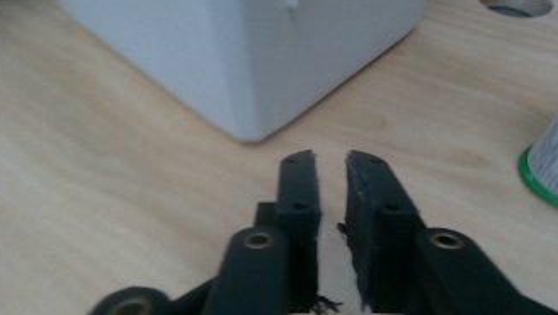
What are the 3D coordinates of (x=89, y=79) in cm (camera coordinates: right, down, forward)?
(-11.6, -4.8, 23.2)

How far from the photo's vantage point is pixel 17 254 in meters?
0.16

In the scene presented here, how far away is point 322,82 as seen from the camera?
18.9 centimetres

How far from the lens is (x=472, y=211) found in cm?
15.3

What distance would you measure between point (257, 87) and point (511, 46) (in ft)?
0.58

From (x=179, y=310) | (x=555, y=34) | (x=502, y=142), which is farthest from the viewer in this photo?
(x=555, y=34)

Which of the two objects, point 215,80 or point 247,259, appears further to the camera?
point 215,80

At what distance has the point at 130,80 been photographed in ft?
0.75

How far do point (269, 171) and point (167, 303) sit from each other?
0.390 ft

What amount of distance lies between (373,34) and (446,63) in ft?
0.18

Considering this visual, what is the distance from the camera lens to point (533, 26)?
241 mm

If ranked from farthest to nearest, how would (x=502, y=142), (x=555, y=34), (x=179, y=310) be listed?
(x=555, y=34) → (x=502, y=142) → (x=179, y=310)

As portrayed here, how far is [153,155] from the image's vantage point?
0.19 metres

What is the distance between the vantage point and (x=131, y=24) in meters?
0.19

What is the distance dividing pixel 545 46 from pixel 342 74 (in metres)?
0.14

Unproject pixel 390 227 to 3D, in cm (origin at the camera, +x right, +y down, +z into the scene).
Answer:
(2.3, 1.4, 7.5)

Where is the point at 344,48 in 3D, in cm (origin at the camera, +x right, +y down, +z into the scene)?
(3.3, -5.5, 18.6)

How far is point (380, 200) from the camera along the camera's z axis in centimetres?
8.0

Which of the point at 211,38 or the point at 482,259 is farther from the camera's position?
the point at 211,38

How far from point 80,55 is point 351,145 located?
19.0cm

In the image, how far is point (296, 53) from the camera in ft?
0.53

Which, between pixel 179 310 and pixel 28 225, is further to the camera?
pixel 28 225

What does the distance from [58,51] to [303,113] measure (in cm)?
17.7
